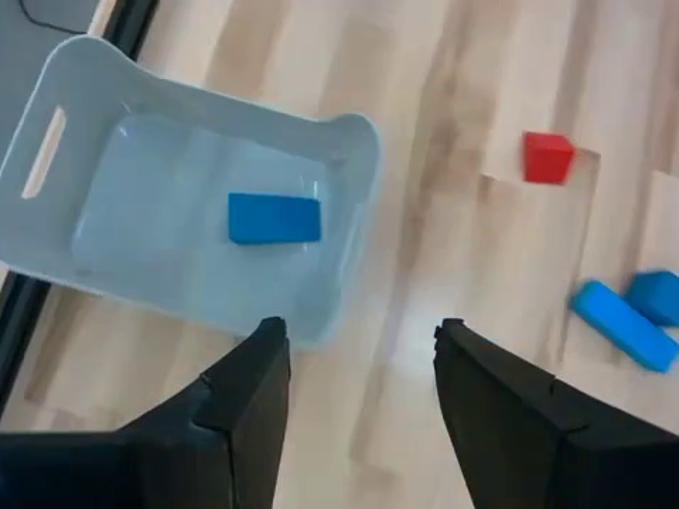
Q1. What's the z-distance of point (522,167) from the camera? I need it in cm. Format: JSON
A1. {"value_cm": 35.3}

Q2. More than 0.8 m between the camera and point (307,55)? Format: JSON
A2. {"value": false}

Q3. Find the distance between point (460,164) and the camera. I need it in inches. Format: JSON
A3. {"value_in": 13.7}

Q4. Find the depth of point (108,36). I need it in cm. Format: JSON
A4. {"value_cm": 32.2}

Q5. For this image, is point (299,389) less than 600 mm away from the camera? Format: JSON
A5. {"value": true}

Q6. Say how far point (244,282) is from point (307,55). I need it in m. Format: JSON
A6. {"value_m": 0.180}

